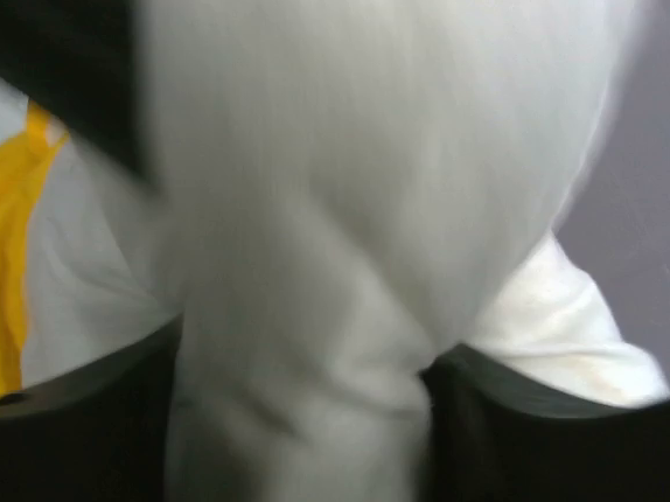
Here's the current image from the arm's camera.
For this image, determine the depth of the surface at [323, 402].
Looks like 8.2 cm.
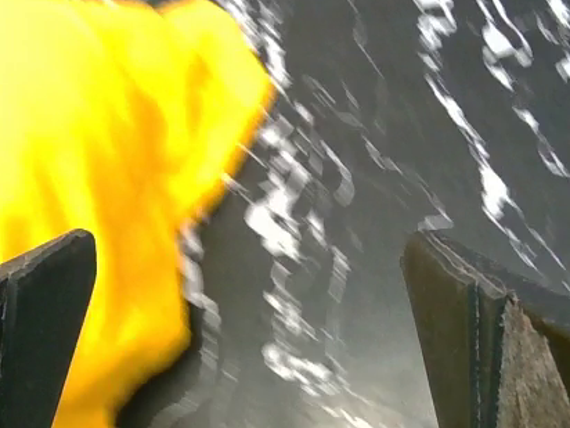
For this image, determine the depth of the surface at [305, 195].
Looks like 32.0 cm.
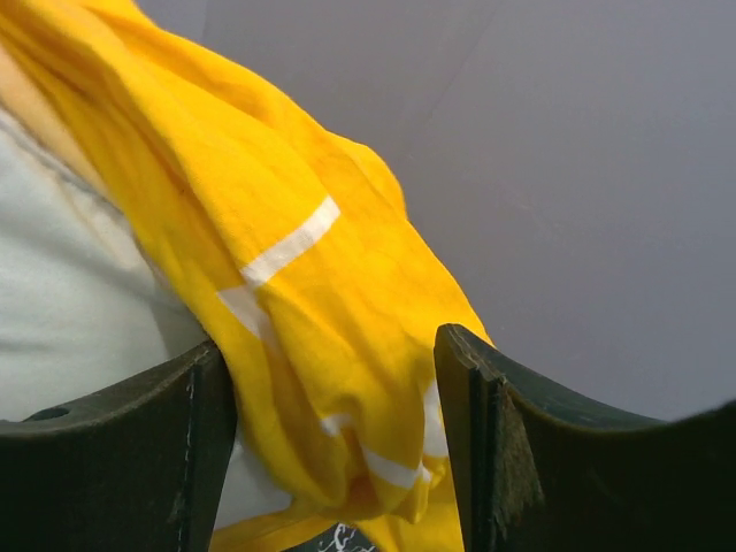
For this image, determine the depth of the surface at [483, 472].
Looks like 9.7 cm.
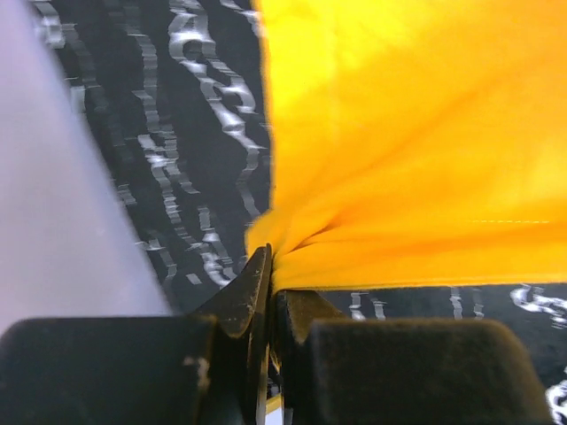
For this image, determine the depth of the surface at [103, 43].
Looks like 25.3 cm.
